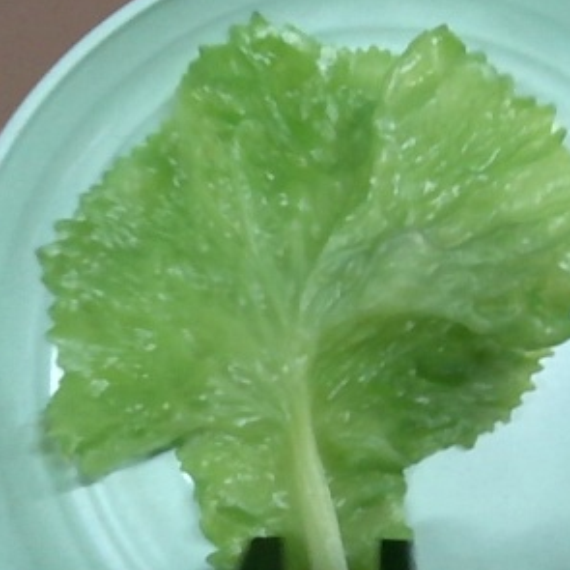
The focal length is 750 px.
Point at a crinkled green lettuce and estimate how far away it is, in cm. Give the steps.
Pixel: (327, 273)
Opposite edges: (54, 241), (457, 445)
Size in pixels = √((457 - 54)² + (445 - 241)²) = 452 px
Physical size ≈ 10.1 cm
Depth = focal length × physical size / size in pixels = 750 × 10.1 / 452 = 16.8 cm
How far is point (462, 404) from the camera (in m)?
0.17
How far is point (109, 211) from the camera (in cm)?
16.9
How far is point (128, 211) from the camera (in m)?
0.17
